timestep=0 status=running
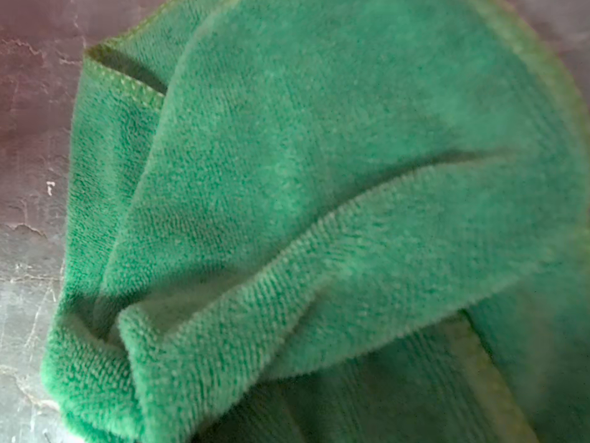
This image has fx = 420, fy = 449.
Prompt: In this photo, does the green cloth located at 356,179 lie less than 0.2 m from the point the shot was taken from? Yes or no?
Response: Yes.

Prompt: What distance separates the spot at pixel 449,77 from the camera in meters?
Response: 0.111 m.

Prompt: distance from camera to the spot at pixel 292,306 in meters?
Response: 0.091 m.

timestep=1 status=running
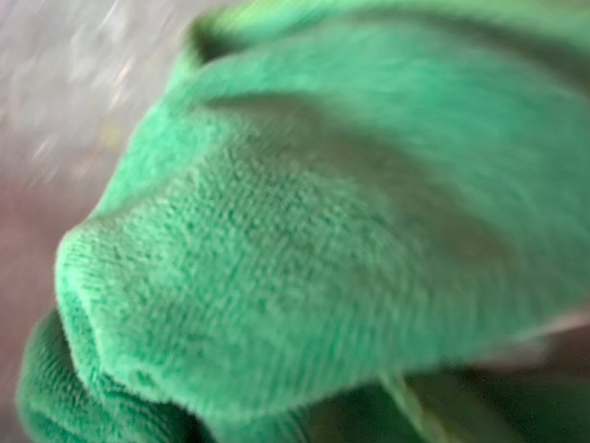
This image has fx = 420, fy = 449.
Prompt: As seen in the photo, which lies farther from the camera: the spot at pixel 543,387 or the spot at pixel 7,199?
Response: The spot at pixel 7,199.

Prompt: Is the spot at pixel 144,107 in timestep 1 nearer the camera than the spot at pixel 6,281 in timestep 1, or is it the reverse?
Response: The spot at pixel 144,107 in timestep 1.

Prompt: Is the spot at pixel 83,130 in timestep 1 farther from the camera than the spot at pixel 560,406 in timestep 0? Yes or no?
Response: Yes.

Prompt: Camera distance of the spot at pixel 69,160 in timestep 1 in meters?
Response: 0.152 m.

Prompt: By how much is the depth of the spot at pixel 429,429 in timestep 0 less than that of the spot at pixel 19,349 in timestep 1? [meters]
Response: 0.052 m.

